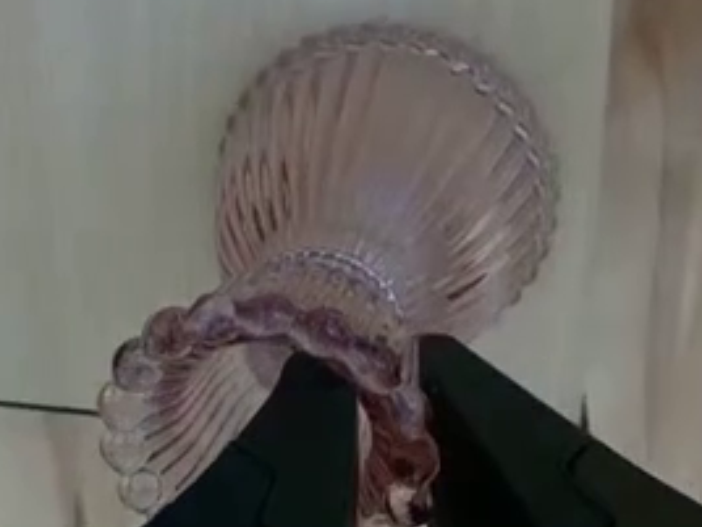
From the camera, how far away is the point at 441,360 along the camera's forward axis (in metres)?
0.10

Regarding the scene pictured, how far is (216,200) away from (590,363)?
0.11 metres

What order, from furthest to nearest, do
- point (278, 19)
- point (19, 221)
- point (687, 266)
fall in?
point (687, 266), point (19, 221), point (278, 19)

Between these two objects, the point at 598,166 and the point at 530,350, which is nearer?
the point at 598,166

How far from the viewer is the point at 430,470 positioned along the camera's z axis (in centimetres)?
9.2

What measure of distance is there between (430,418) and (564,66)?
116 mm

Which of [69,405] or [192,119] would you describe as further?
[69,405]

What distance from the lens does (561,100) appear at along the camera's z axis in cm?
18.8

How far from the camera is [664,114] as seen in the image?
205mm

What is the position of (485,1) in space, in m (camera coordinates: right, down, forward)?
(0.028, -0.054, 0.176)

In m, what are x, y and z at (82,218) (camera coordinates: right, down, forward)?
(-0.062, -0.010, 0.193)

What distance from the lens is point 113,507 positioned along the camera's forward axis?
10.95 inches

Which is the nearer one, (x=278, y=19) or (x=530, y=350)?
(x=278, y=19)

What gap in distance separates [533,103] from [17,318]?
0.13m

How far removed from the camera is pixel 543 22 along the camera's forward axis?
0.18 metres

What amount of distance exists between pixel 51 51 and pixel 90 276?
0.172ft

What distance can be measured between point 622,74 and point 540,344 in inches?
2.72

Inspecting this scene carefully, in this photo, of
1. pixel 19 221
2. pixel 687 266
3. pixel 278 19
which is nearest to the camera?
pixel 278 19

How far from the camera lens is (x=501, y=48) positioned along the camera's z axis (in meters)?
0.18

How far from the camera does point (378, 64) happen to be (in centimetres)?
16.7

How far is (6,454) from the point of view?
10.98 inches

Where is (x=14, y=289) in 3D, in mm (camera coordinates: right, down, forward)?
(-81, 6, 203)

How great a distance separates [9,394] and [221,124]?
0.305 feet
